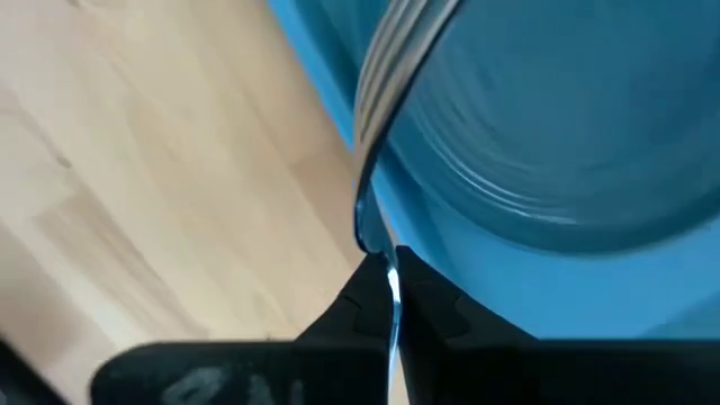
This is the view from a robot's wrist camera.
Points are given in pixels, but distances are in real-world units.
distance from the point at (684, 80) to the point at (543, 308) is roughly 5.6 in
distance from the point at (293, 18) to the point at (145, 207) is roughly 4.7 in
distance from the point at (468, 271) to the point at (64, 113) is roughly 8.7 in
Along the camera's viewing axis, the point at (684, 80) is 7.3 in out.
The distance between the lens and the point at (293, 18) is 6.3 in.
